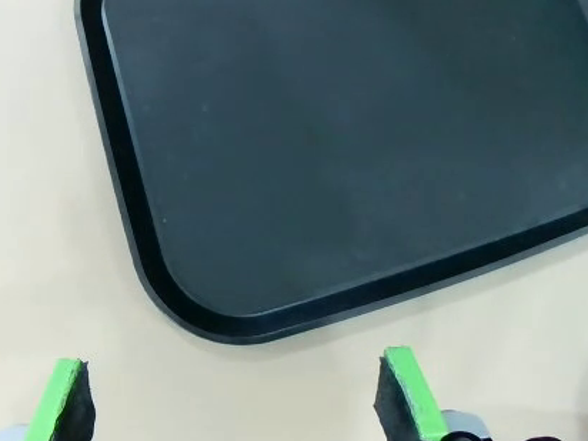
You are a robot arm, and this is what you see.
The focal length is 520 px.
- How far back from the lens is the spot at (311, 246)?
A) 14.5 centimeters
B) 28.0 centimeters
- B
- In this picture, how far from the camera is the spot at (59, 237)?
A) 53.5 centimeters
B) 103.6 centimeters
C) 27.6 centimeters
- C
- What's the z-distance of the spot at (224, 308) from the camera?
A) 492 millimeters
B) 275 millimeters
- B
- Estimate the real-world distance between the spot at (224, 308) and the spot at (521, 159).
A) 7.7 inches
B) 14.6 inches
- A
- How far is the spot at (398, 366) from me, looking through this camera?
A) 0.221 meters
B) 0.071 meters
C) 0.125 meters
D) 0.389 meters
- C
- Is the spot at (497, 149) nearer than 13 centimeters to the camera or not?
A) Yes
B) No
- B
